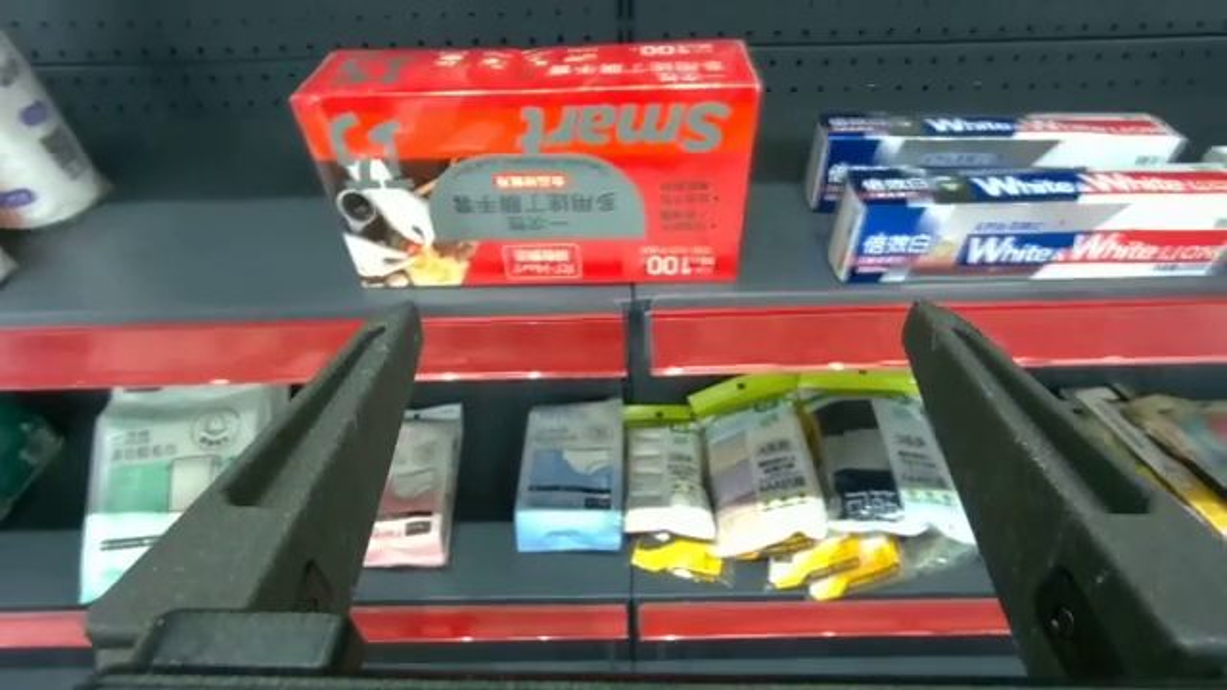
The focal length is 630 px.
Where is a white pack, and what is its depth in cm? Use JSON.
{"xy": [411, 535], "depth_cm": 69.0}
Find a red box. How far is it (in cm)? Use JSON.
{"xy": [526, 165], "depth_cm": 33.5}
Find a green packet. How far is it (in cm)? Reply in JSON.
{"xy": [31, 443], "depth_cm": 76.1}
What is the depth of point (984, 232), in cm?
37.2
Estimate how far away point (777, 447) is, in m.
0.732
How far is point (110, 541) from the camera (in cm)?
66.2
